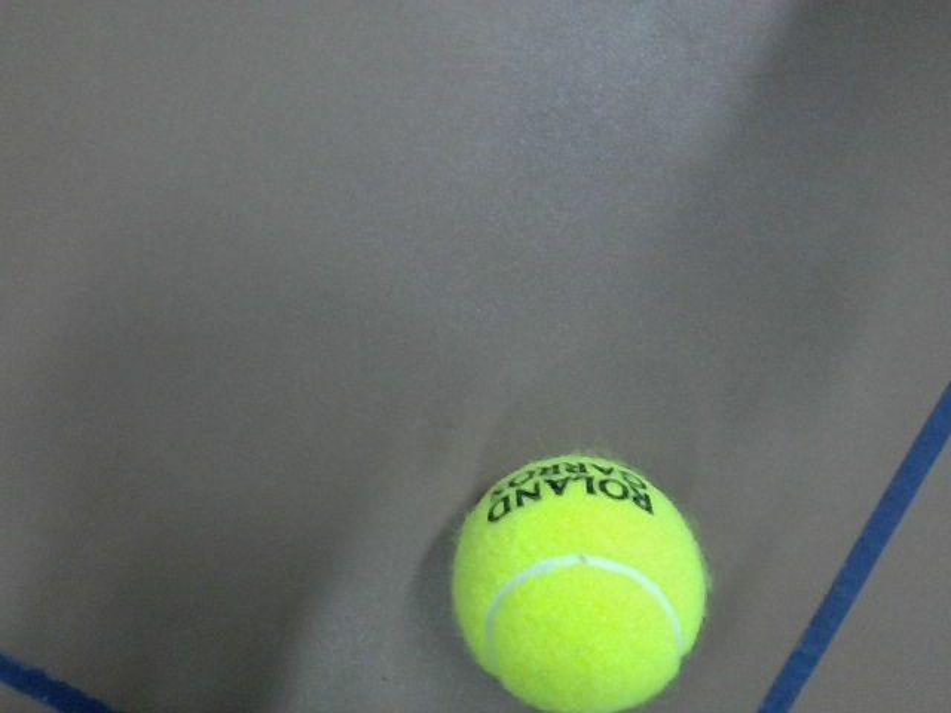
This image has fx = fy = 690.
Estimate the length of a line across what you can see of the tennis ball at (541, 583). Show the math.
Physical size: about 6.7 cm
Endpoints: (452, 583), (706, 583)
Size in the image = 706 - 452 = 254 px
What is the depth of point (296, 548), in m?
0.22
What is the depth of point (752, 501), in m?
0.23
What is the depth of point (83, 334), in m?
0.21
